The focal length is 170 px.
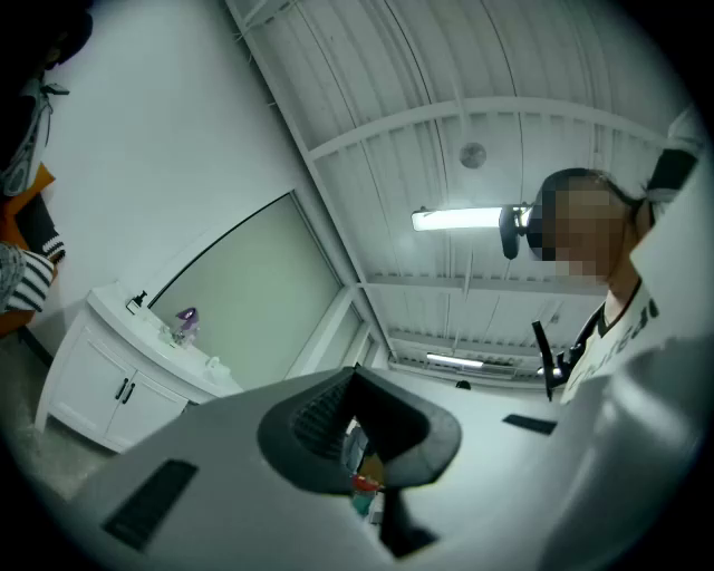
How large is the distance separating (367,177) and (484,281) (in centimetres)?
186.3

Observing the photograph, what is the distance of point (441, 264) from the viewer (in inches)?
78.86

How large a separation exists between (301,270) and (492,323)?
2994mm

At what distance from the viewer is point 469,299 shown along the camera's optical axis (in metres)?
2.167

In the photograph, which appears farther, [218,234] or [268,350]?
[268,350]

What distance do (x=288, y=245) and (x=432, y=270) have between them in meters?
1.818

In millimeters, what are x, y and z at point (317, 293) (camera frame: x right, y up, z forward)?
(-500, -108, 2200)

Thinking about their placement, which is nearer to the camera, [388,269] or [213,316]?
[213,316]

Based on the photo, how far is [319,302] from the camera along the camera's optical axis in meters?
2.243

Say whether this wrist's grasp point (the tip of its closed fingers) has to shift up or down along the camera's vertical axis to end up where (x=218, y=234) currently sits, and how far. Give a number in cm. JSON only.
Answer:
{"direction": "up", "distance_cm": 42.8}

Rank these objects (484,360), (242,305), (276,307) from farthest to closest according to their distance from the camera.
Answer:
(484,360) > (276,307) > (242,305)

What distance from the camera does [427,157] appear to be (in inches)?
48.72

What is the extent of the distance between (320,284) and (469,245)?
5.999 feet

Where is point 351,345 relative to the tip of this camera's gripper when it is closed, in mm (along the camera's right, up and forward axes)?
(-65, -1027, 2849)

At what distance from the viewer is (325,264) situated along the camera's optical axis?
2.295m

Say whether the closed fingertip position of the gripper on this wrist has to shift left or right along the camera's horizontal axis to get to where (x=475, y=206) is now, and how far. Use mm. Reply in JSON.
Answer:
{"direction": "right", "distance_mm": 967}

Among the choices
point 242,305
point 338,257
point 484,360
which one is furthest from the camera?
point 484,360

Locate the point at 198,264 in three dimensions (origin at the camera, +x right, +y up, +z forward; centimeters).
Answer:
(-122.6, 16.3, 103.3)

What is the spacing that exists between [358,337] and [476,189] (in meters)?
2.793

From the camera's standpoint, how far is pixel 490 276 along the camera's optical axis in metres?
1.766

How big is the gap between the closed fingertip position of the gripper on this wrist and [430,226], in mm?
1577

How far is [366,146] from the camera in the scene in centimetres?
136.3

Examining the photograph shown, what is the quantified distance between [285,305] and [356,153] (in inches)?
69.89

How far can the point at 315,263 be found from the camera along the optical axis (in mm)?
2140

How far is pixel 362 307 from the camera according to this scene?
2947 mm

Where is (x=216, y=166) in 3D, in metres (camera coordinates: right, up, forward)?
(-1.046, 0.904, 0.903)

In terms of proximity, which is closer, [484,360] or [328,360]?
[328,360]
